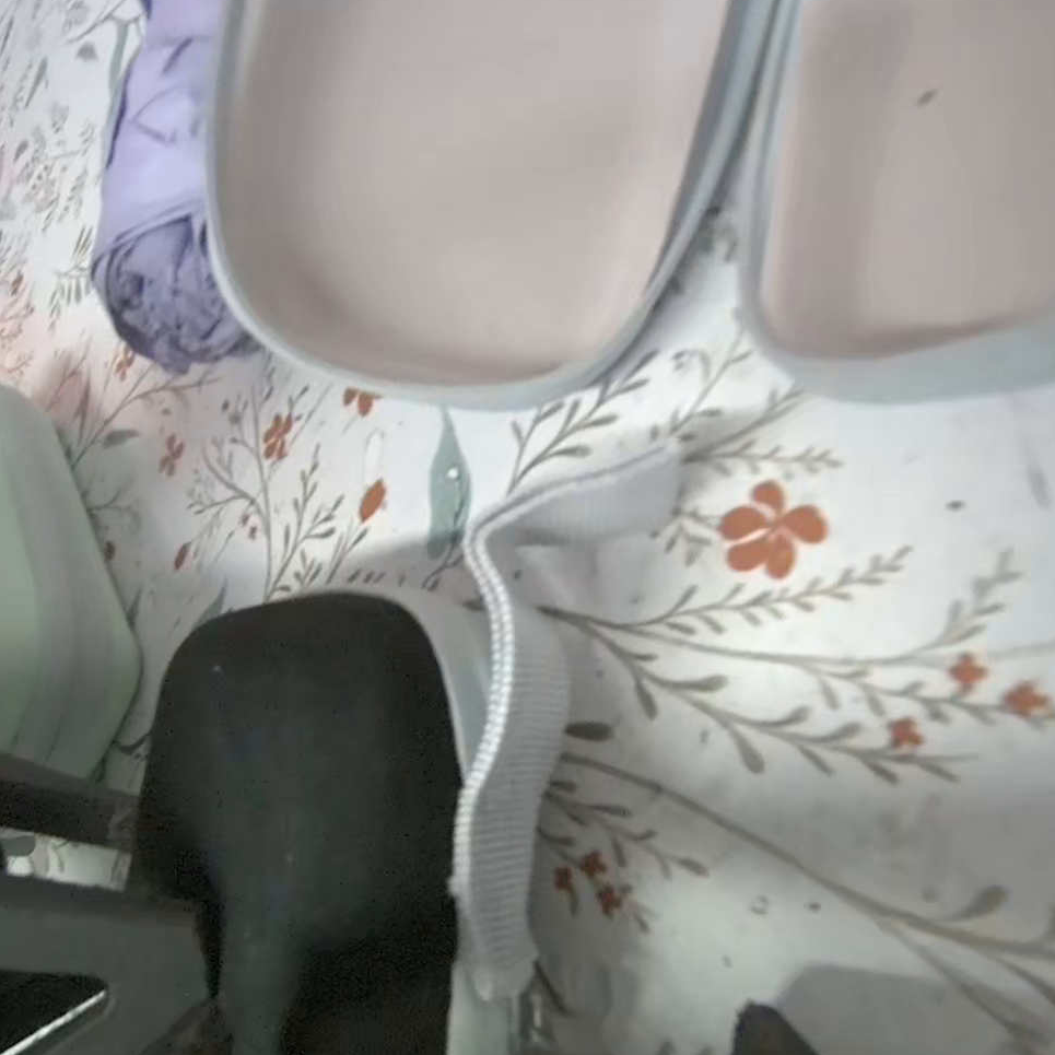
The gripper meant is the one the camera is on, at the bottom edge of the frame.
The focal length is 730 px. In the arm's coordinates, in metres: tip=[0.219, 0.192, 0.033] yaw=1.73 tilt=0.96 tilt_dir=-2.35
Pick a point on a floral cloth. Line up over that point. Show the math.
Floral cloth: pixel (1053, 760)
Where the gripper would land: (536, 1036)
Error right in the picture ≈ 0.063 m
Error up in the picture ≈ 0.034 m
Picture right, in the arm's axes = (cos(yaw), sin(yaw)) = (cos(1.73), sin(1.73)) = (-0.159, 0.987)
Picture up, in the arm's axes = (-sin(yaw), cos(yaw)) = (-0.987, -0.159)
Move = error right · picture right + error up · picture up = 0.063 · (-0.159, 0.987) + 0.034 · (-0.987, -0.159) = (-0.044, 0.057) m
Target = tip + move = (0.219, 0.192) + (-0.044, 0.057) = (0.175, 0.249) m
Distance to move = √((-0.044)² + 0.057²) = 0.072 m
Lined up before moving (within 0.02 m)? 0.072 ≥ 0.02, so no
